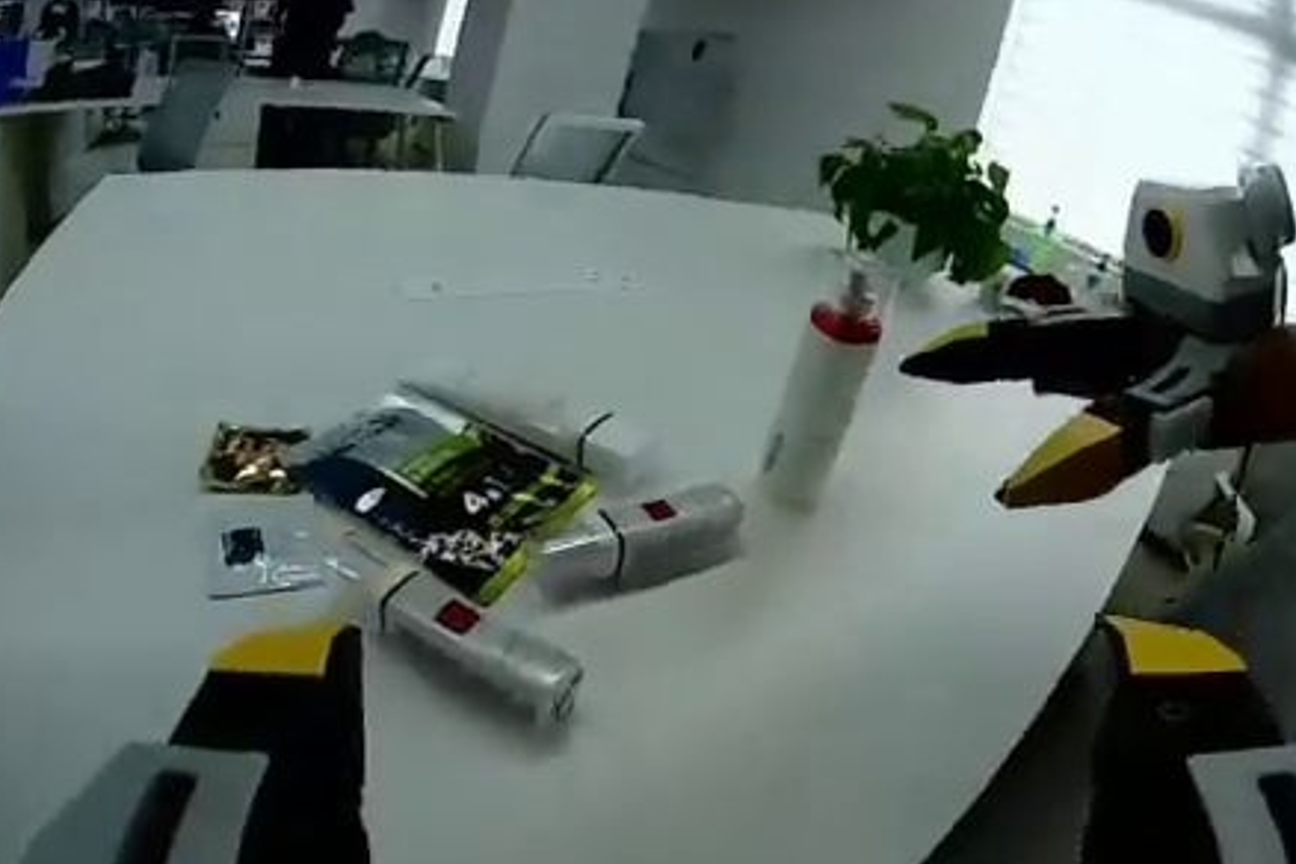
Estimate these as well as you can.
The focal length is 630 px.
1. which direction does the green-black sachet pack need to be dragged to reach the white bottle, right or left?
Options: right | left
right
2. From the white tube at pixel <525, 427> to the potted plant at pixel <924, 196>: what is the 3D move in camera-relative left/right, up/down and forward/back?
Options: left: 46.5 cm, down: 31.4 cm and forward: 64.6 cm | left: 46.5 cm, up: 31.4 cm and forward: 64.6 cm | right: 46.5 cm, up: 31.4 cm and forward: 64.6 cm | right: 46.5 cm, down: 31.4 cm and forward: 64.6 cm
right: 46.5 cm, up: 31.4 cm and forward: 64.6 cm
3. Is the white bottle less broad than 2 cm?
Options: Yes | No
No
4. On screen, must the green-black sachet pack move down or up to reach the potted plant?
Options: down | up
up
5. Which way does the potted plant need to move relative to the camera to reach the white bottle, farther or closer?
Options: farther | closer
closer
